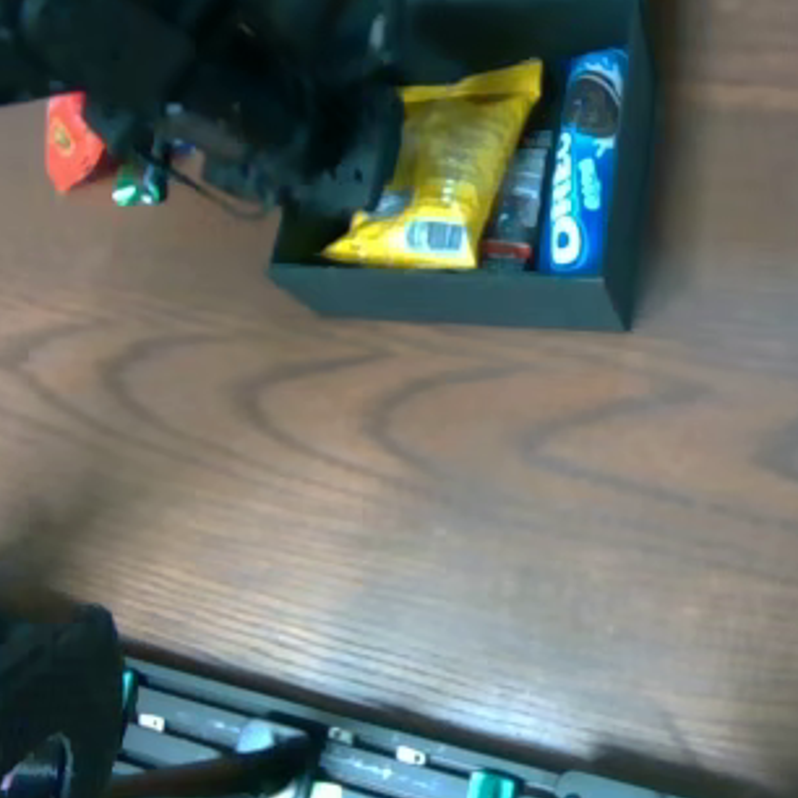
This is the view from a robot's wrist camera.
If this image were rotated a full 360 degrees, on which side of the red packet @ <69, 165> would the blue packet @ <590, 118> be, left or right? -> right
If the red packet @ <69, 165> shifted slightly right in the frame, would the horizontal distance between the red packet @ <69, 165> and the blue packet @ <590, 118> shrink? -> yes
